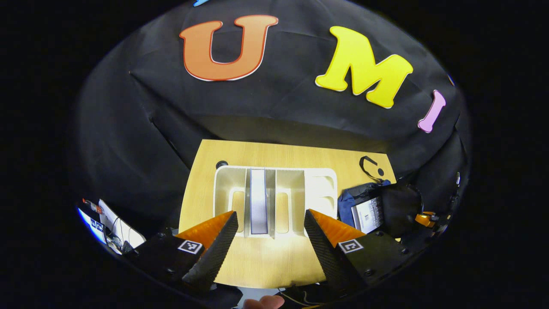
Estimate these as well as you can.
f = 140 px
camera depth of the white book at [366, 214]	43cm.
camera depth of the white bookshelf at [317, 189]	36cm.
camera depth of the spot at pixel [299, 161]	61cm.
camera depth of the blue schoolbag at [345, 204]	47cm.
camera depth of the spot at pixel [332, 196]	35cm.
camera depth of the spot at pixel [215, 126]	53cm.
